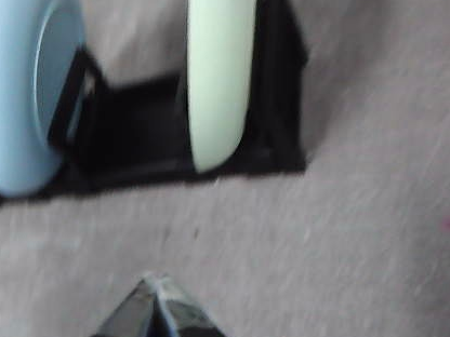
Question: in gripper-cam coordinates, is the pale green plate located at (222, 45) an up move or a down move?
Answer: Up

Question: In this picture, the pale green plate located at (222, 45) is left of the gripper or right?
Answer: Right

Question: If I'm looking through this camera, how far away is the pale green plate located at (222, 45)?
Answer: Roughly 0.230 meters

